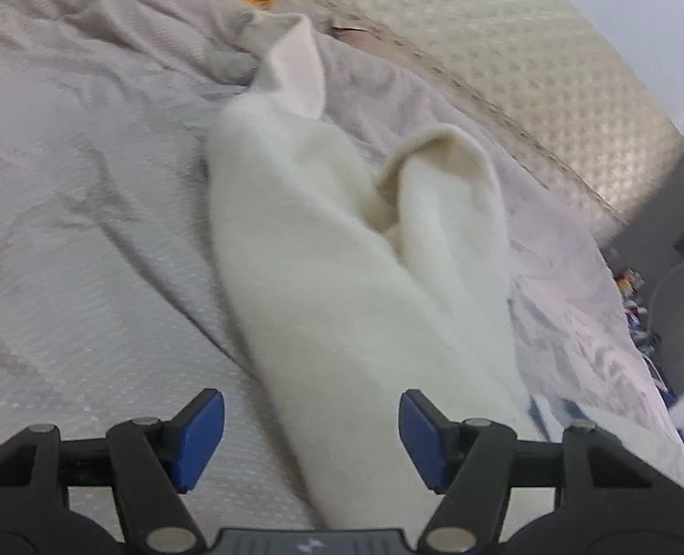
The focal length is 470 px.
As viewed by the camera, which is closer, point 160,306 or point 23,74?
point 160,306

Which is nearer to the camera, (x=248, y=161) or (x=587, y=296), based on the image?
(x=248, y=161)

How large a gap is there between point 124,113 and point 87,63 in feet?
0.41

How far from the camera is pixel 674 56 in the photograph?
1114 millimetres

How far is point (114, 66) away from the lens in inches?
18.86

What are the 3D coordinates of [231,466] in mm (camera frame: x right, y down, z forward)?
(-58, 101, 234)

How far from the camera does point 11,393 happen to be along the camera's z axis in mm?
191

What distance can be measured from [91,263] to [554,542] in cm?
30.0

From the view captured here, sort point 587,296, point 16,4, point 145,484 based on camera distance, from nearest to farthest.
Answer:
point 145,484, point 16,4, point 587,296

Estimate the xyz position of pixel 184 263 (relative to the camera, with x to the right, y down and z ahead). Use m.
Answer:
(-0.109, -0.010, 0.318)

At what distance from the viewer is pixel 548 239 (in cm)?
90.3

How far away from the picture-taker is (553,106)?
1.13 metres

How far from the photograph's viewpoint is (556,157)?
1.22 metres

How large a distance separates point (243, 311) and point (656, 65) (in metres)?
1.52

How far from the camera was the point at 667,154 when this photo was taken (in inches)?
48.64

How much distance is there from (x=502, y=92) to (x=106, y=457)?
4.048 ft

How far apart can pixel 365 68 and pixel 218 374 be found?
2.113 ft

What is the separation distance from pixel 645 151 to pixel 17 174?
1547mm

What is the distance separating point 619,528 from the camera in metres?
0.06

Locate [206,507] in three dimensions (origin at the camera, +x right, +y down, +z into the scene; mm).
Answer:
(-66, 114, 208)

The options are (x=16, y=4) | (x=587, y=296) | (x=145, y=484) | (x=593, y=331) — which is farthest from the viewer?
(x=587, y=296)

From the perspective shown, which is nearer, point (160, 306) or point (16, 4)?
point (160, 306)

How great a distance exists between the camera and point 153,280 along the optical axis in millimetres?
301
